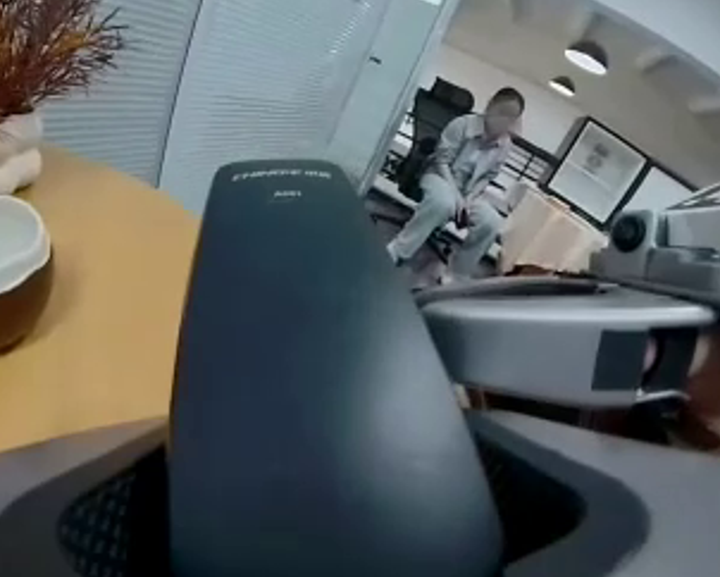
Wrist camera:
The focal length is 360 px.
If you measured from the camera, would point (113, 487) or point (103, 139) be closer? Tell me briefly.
The nearer to the camera, of point (113, 487) and point (103, 139), is point (113, 487).

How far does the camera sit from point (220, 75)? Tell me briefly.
Point (220, 75) appears at a camera distance of 91.2 centimeters.

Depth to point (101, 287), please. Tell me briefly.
Point (101, 287) lies at roughly 23.6 centimeters from the camera.

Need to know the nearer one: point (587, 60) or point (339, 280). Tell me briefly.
Comparing point (587, 60) with point (339, 280), the nearer to the camera is point (339, 280).

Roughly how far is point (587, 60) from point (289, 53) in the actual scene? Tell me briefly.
A string stretched from point (587, 60) to point (289, 53) would measure 335.8 centimeters.

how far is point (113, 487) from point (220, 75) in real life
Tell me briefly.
Measured point to point, point (220, 75) and point (113, 487) are 114.6 centimeters apart.

